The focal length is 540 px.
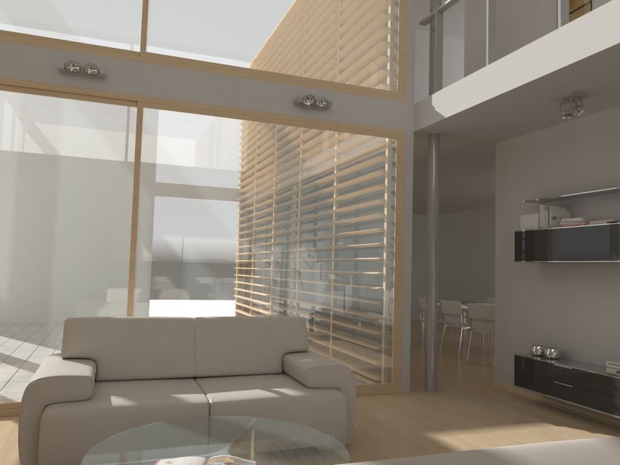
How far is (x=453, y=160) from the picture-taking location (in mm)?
7067

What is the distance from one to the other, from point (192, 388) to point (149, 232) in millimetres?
1660

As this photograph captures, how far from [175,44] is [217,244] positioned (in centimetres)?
184

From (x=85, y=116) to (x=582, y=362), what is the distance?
485 cm

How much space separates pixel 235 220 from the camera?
4947mm

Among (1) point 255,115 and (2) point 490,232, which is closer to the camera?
(1) point 255,115

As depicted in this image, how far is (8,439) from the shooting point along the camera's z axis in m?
3.69

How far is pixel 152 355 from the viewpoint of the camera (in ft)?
12.3

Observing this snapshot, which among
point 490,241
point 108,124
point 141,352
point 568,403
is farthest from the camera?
point 490,241

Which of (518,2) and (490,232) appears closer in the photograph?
(518,2)

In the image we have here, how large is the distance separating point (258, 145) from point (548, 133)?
2.88 m

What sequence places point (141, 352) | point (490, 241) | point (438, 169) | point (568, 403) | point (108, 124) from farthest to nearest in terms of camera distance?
point (490, 241) > point (438, 169) > point (568, 403) > point (108, 124) > point (141, 352)

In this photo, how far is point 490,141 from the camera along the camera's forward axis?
6.00 metres

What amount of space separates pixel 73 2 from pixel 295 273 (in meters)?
3.06

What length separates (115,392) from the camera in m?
3.33

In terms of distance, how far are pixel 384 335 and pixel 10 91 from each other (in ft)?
13.2

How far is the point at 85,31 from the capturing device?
4605 mm

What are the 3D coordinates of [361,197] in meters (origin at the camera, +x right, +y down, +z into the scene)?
(0.52, -0.36, 5.41)

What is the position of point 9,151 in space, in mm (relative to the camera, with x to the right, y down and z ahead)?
(-2436, -660, 4352)

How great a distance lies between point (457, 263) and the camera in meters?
12.9

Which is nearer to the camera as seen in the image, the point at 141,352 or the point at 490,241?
the point at 141,352

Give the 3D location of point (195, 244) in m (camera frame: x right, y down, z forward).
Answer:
(-1.03, 0.11, 4.81)

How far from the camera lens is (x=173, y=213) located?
4.76 m
